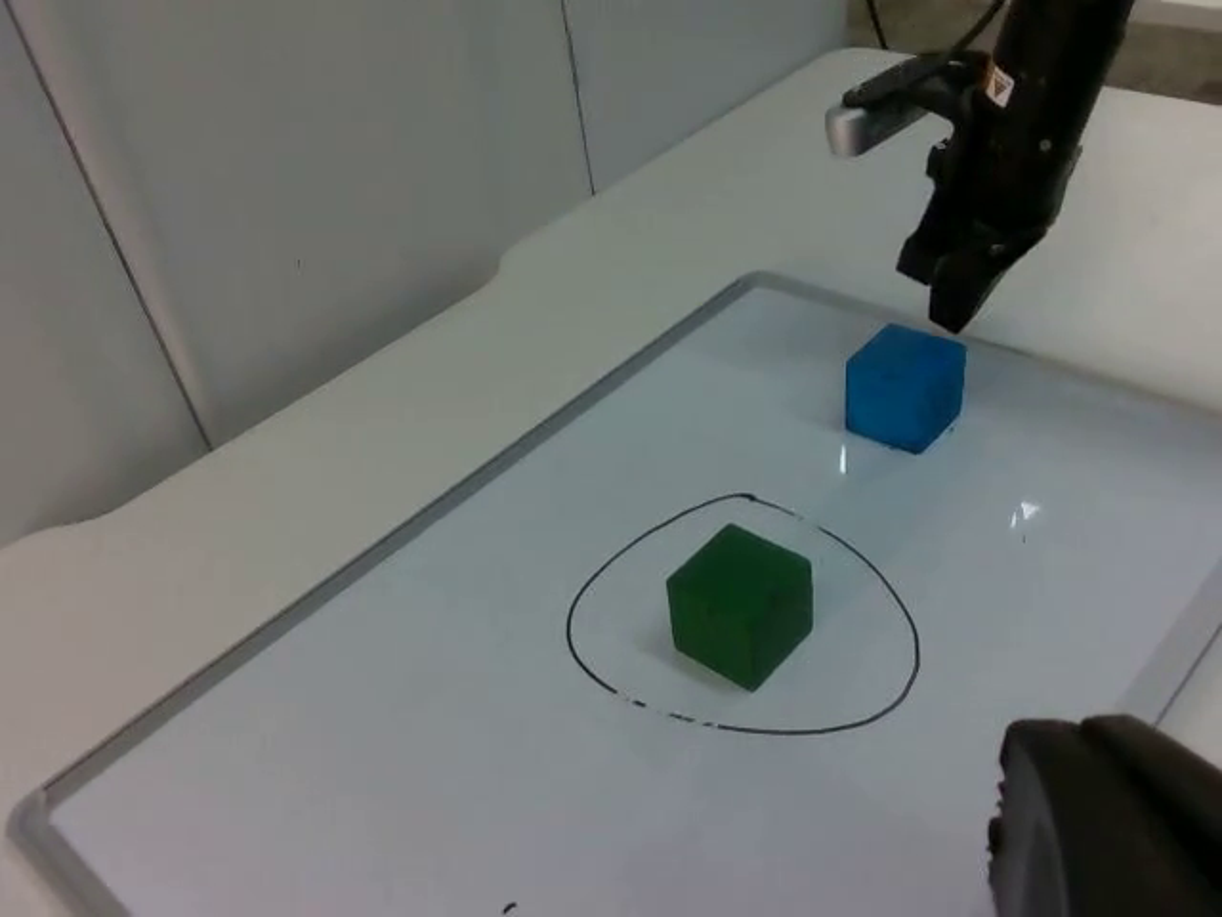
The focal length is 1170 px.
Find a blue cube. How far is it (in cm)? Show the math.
Position in the image: (907, 388)
Opposite edges: (847, 373), (961, 404)
Span in the image = √((961 − 847)² + (404 − 373)²) = 118 px
True span ≈ 7.1 cm
Depth = focal length × true span / span in the image = 1170 × 7.1 / 118 = 70.4 cm
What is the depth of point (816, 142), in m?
1.024
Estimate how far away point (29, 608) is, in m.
0.676
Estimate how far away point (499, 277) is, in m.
0.914
